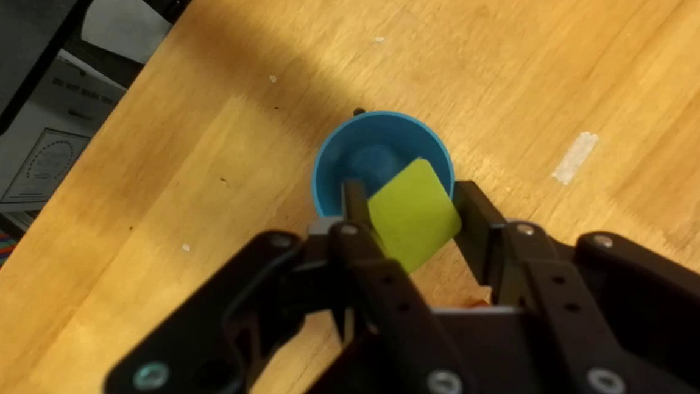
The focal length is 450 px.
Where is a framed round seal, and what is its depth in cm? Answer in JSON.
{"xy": [49, 161], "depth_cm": 91.1}
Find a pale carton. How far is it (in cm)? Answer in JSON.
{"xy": [68, 122], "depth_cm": 89.5}
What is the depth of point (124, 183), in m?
0.330
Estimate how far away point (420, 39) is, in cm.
32.0
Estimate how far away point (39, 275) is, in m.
0.332
